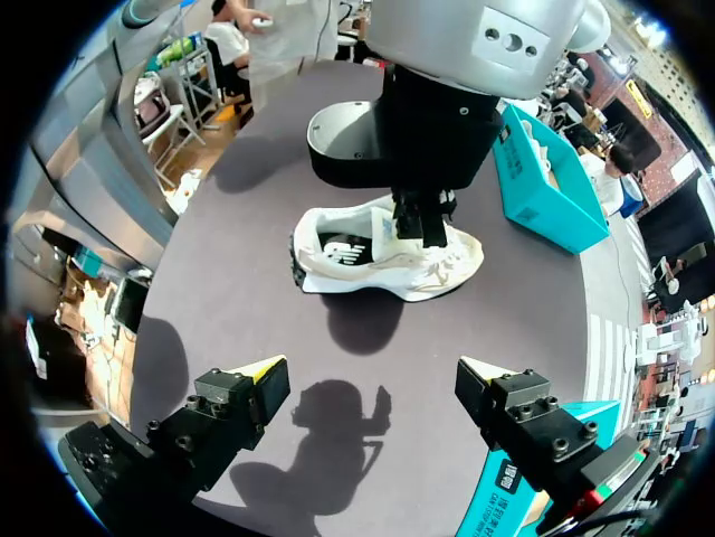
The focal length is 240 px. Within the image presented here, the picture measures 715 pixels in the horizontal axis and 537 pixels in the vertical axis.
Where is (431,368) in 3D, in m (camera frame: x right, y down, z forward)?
(0.088, 0.141, 0.328)

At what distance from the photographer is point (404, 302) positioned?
0.35 metres

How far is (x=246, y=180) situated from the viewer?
371 millimetres

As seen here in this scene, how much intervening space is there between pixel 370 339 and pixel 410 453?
0.635ft

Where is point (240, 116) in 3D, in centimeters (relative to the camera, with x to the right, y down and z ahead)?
(-110.5, -131.7, 139.8)

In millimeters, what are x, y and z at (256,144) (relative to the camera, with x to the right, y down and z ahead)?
(-251, -280, 404)

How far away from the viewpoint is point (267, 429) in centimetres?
25.4

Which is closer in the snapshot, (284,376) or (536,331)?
(284,376)

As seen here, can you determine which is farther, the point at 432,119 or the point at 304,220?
the point at 304,220

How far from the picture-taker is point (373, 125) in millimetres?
130

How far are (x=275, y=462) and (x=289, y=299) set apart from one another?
25.1 cm

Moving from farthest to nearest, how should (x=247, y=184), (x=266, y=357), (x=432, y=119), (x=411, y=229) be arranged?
(x=247, y=184)
(x=266, y=357)
(x=411, y=229)
(x=432, y=119)

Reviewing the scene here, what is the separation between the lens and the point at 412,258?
266 mm

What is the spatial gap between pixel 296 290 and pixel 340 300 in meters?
0.07

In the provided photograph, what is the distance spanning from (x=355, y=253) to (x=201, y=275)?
0.25 metres

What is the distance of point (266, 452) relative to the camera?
23.9cm

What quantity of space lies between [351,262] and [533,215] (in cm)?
41.8

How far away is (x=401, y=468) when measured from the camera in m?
0.27

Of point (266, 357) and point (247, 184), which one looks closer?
point (266, 357)

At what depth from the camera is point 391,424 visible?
290 millimetres

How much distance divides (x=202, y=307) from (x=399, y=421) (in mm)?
339

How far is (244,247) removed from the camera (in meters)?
0.33

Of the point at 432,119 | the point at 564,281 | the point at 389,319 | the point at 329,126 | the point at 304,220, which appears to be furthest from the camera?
the point at 564,281
